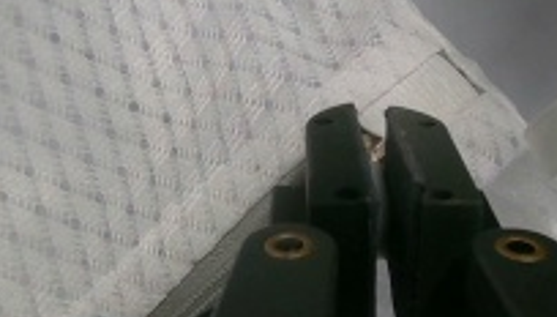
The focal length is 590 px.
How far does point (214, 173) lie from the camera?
141 mm

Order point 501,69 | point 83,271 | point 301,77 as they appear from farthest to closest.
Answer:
point 501,69 → point 301,77 → point 83,271

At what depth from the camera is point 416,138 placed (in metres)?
0.098

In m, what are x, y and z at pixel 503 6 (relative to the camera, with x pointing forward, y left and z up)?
(0.212, -0.083, 0.056)

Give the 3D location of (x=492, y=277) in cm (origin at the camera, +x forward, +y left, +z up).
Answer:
(6.8, -2.6, -1.4)

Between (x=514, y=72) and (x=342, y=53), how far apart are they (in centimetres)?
7.4

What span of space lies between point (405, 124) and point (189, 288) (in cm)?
5.4

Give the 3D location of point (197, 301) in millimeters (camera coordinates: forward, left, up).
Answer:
(117, 15, -28)

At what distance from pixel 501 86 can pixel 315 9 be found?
73mm

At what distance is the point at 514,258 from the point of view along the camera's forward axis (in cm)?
7.2

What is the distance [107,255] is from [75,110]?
0.117 ft

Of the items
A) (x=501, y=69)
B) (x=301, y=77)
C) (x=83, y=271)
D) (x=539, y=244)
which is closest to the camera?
(x=539, y=244)

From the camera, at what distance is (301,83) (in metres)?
0.160

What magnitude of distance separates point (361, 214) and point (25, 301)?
3.11 inches

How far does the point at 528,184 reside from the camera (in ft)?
0.524

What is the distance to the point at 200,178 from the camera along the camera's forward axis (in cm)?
14.2

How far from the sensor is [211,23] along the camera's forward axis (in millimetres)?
160

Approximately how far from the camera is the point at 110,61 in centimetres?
14.8

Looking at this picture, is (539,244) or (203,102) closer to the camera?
(539,244)

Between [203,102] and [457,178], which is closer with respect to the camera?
[457,178]

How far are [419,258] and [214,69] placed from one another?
3.53 inches

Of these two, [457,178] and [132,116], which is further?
[132,116]

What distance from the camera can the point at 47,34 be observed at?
0.472 feet
